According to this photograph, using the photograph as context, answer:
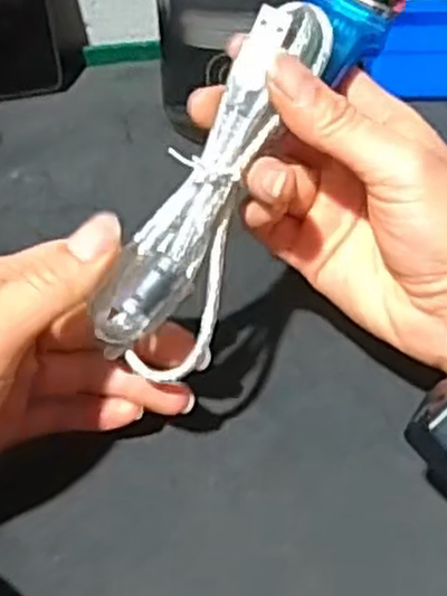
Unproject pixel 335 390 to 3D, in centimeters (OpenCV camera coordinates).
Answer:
(4.8, 4.0, 35.9)

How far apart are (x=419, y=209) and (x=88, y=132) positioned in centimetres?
28.4

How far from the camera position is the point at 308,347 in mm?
379

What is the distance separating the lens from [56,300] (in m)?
0.273

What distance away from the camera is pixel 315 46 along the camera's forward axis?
0.301m

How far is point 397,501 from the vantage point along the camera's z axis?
12.53 inches

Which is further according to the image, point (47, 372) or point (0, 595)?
point (47, 372)

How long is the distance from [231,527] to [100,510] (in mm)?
50

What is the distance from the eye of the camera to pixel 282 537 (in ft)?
1.011

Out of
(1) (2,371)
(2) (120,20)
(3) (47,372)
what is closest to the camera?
(1) (2,371)

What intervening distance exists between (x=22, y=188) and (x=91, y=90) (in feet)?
0.349

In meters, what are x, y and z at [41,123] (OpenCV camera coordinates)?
(-0.110, -0.106, 0.518)

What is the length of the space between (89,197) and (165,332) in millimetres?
173

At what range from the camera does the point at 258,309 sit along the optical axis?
39.2 centimetres

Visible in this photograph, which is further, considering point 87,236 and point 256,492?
point 256,492

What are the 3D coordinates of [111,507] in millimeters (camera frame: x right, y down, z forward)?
(-42, 78, 318)

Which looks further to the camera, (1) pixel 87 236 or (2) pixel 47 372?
(2) pixel 47 372

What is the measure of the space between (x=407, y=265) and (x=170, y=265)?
0.082m

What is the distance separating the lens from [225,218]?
0.300 meters

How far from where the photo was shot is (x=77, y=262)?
28.0cm

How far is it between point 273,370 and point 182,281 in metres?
0.097

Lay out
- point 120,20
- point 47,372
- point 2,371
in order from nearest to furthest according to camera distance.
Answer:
point 2,371 → point 47,372 → point 120,20

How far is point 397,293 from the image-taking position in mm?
310
